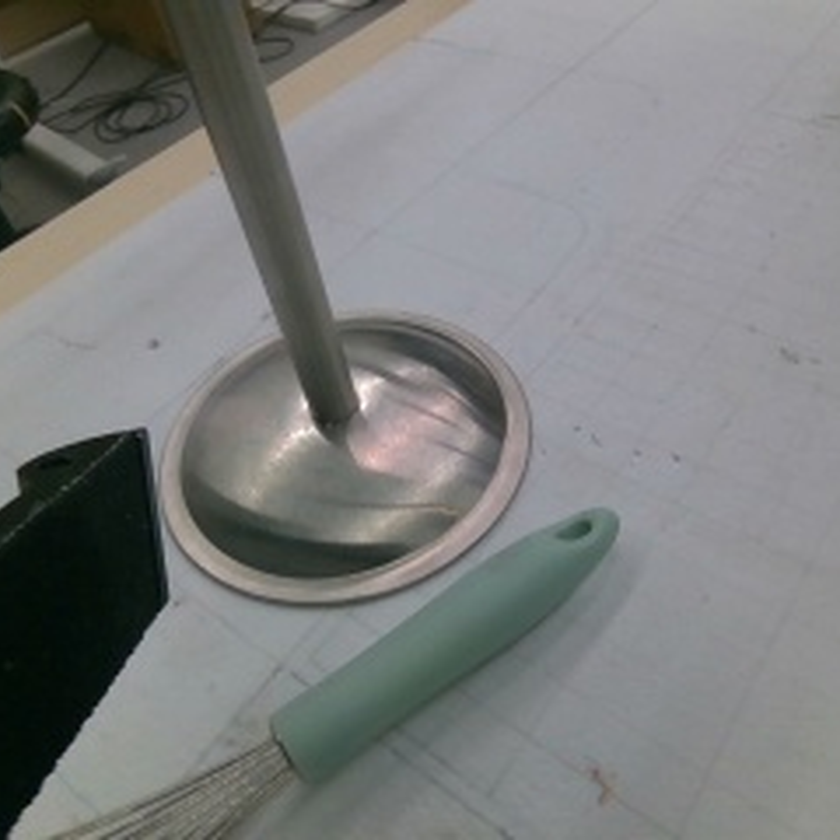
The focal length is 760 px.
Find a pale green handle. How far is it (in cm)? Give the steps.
Position in the image: (516, 586)
Endpoints: (288, 754), (615, 519)
Size in the image = √((615 − 288)² + (754 − 519)²) = 403 px
True size ≈ 12.2 cm
Distance from the camera = focal length × true size ÷ size in the image = 760 × 12.2 ÷ 403 = 23.0 cm
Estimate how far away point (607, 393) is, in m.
0.308
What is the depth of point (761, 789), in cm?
20.5
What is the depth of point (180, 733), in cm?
23.1
